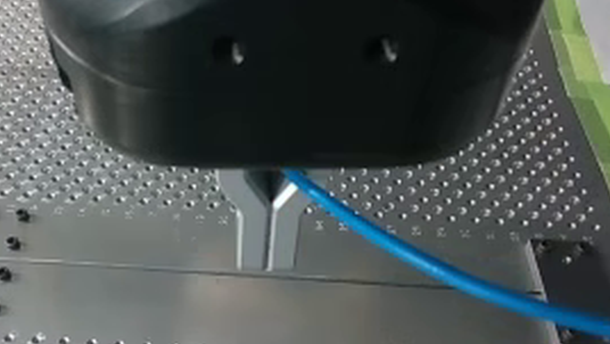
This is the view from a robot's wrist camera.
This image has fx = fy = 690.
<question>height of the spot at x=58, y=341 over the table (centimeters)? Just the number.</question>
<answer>0.0</answer>
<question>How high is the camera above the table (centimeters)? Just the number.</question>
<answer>44.0</answer>
